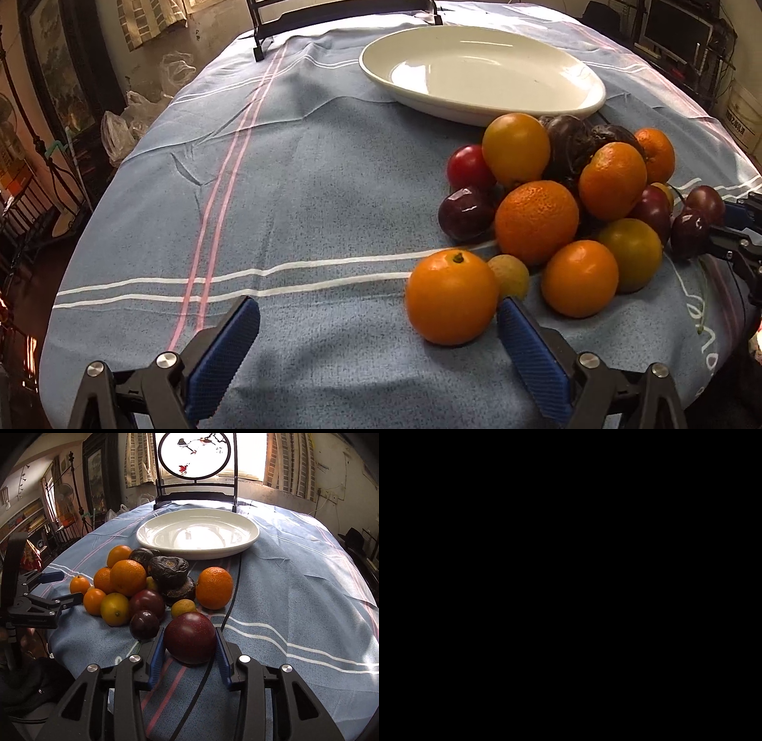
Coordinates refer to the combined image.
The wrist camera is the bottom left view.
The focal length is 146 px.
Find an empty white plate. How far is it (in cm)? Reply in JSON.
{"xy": [198, 535], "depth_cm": 29.8}
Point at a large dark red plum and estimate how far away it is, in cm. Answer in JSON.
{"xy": [189, 639], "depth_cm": 10.2}
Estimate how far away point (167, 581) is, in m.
0.154
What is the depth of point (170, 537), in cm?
29.9
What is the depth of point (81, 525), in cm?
165.4
